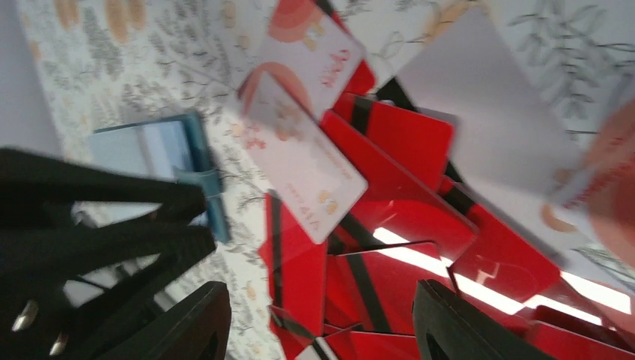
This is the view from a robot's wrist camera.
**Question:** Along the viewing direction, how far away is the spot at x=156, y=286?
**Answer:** Around 5.2 inches

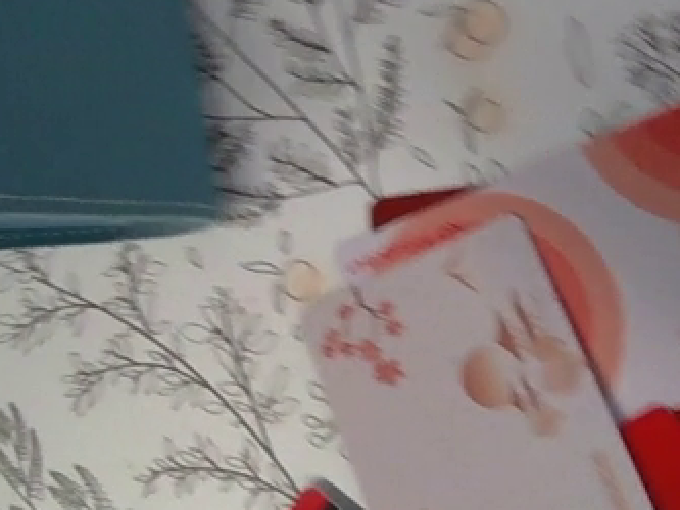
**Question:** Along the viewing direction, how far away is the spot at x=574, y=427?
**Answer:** Around 6.8 inches

